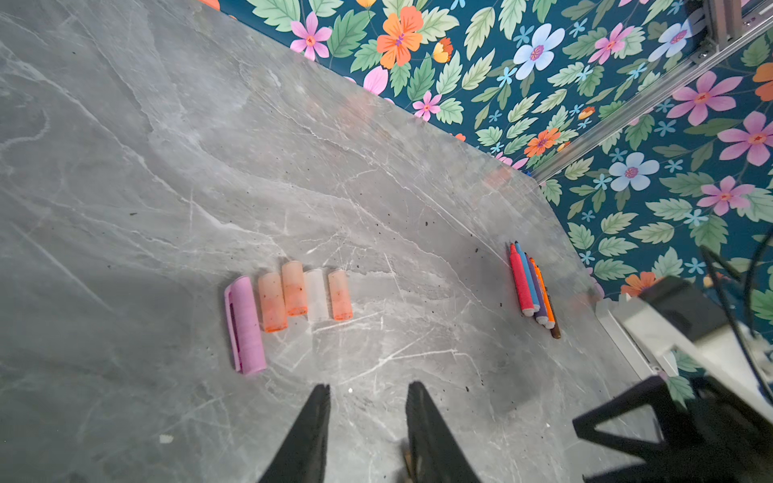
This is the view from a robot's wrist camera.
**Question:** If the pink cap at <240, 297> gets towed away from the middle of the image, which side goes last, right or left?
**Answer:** Right

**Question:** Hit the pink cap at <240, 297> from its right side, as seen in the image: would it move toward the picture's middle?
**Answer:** No

